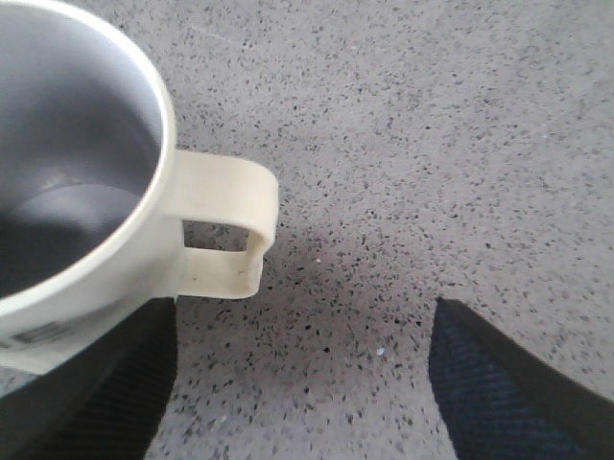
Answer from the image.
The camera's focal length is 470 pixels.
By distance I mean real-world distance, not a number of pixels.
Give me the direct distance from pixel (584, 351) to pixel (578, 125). Approximately 12.4 centimetres.
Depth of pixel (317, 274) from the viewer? Approximately 19.9 centimetres.
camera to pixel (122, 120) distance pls Approximately 13.3 centimetres.
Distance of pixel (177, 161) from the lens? Approximately 10.6 centimetres.
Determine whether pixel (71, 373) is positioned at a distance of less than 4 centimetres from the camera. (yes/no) No.
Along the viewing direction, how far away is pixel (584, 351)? Approximately 20.6 centimetres.
